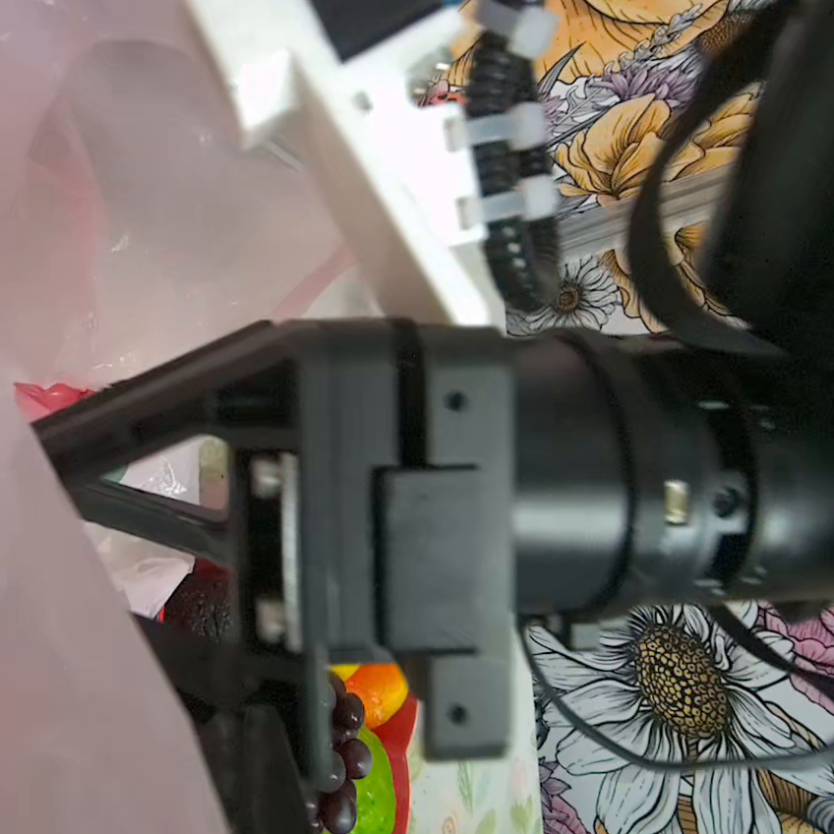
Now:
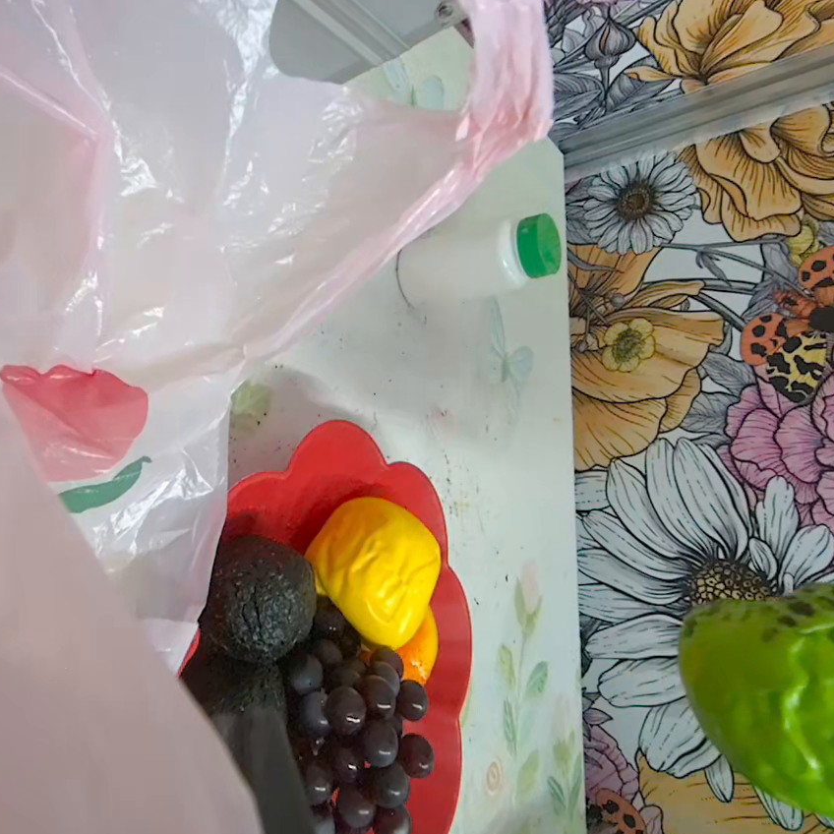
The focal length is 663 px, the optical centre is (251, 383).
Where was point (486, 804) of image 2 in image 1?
out of view
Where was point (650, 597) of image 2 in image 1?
[599, 663]
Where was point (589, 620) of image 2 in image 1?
[544, 688]
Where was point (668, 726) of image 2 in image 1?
[622, 791]
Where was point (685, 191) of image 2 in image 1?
[607, 292]
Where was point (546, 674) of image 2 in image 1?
hidden
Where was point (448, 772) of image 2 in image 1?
[399, 805]
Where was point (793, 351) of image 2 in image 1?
hidden
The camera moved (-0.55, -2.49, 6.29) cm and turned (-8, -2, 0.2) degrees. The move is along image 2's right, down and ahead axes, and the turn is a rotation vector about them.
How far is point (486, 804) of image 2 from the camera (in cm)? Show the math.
Same point in image 1: out of view, so can't triangulate
Depth by eye ≈ 52.7 cm
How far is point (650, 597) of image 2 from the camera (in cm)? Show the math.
Same point in image 1: (599, 663)
Lens distortion: small, but non-square pixels can throw off triangulation
Depth by eye ≈ 73.2 cm
